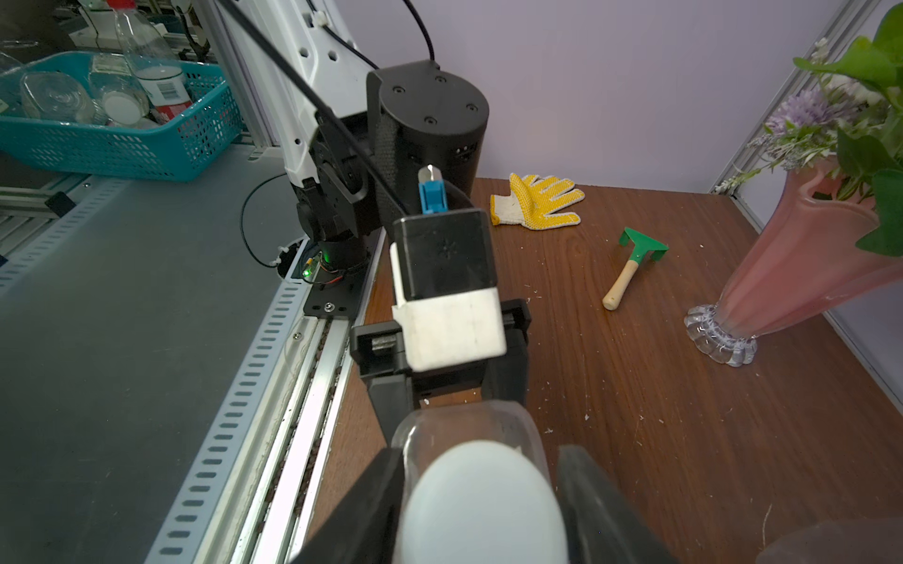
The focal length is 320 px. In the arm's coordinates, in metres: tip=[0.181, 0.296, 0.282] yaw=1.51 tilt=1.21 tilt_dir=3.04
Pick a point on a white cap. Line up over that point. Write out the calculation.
White cap: pixel (481, 513)
Going straight down, the gripper lands at: (469, 464)
Error right in the picture: about 0.001 m
Error up in the picture: about -0.014 m
Picture right, in the arm's axes = (cos(yaw), sin(yaw)) = (cos(1.51), sin(1.51)) = (0.061, 0.998)
Picture up, in the arm's axes = (-sin(yaw), cos(yaw)) = (-0.998, 0.061)
Move = error right * picture right + error up * picture up = 0.001 * (0.061, 0.998) + (-0.014) * (-0.998, 0.061) = (0.014, 0.000) m
Goal = tip + move = (0.181, 0.296) + (0.014, 0.000) = (0.195, 0.296) m
Length of the move = sqrt(0.014^2 + 0.000^2) = 0.014 m
Lined up already (within 0.02 m)? 0.014 < 0.02, so yes
